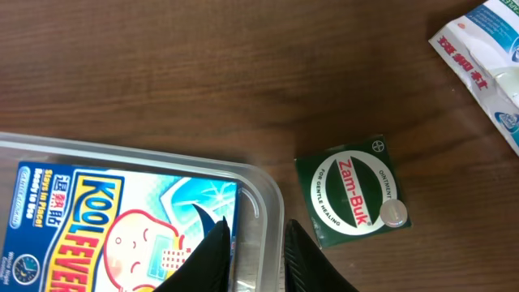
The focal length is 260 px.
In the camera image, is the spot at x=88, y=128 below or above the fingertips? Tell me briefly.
The spot at x=88, y=128 appears above the fingertips in the camera image.
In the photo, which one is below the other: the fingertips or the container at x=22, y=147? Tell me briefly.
In the photo, the fingertips are below the container at x=22, y=147.
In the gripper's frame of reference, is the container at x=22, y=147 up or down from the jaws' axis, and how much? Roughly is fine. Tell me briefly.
Move 3 cm down.
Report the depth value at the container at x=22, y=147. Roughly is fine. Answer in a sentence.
Relative to the camera, the container at x=22, y=147 sits at a depth of 23 cm.
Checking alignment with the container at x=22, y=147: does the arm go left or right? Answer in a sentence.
With respect to the fingers, the container at x=22, y=147 is located on the left.
